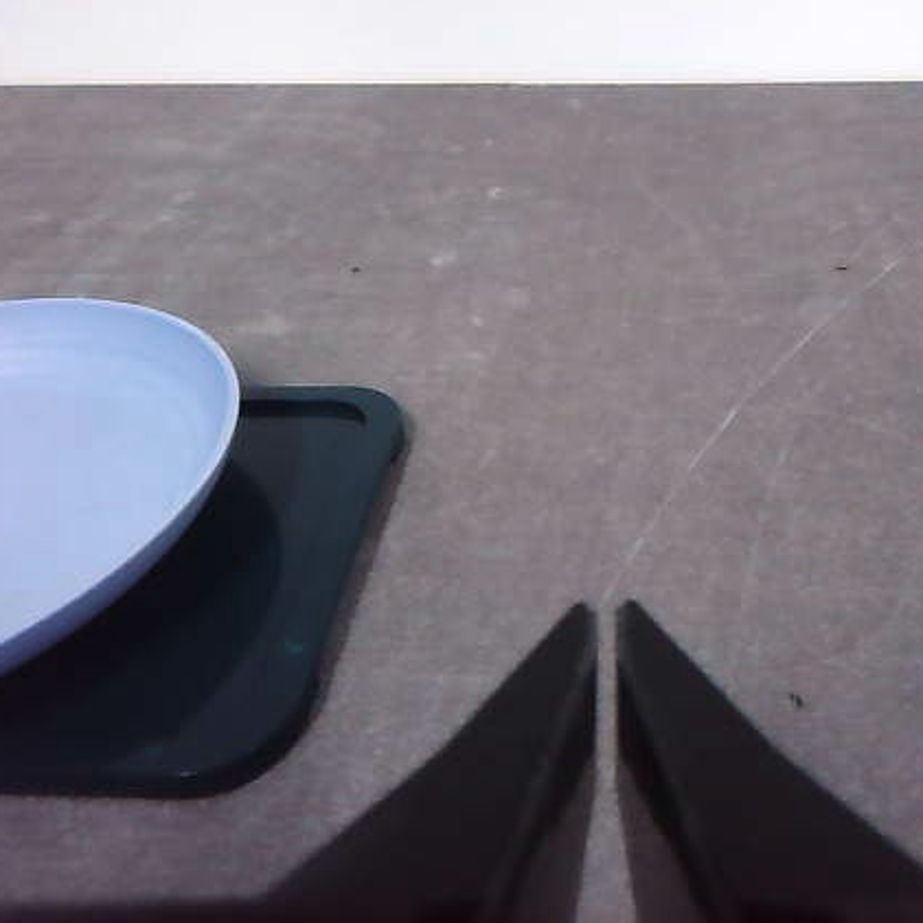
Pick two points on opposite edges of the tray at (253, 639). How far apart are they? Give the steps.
True span ≈ 15.2 cm
Edge pixels: (25, 795), (407, 439)
Span in pixels = sqrt((407 - 25)^2 + (795 - 439)^2) = 522 px
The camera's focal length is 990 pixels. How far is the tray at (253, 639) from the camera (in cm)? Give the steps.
Distance = focal length * true span / span in pixels = 990 * 15.2 / 522 = 28.8 cm
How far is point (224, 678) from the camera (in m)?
0.257
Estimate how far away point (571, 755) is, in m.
0.086
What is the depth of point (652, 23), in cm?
68.0
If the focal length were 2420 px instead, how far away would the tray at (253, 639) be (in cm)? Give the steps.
Distance = focal length * true span / span in pixels = 2420 * 15.2 / 522 = 70.5 cm
